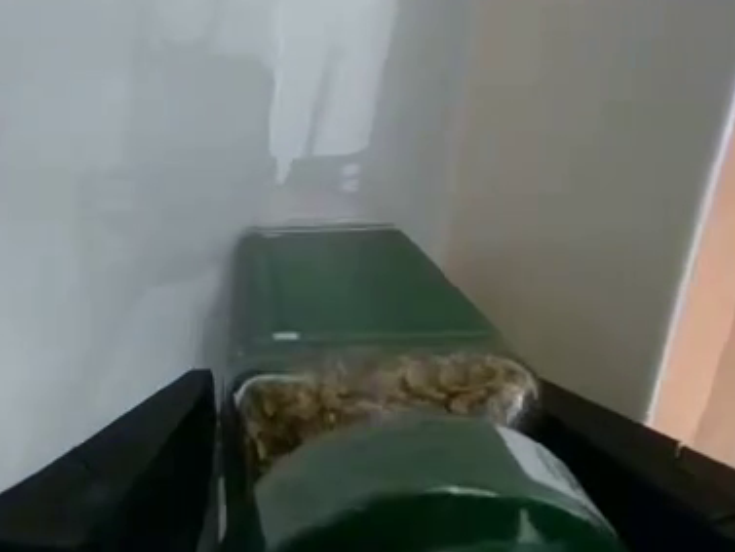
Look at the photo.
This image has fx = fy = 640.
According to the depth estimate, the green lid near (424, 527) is 6 centimeters from the camera.
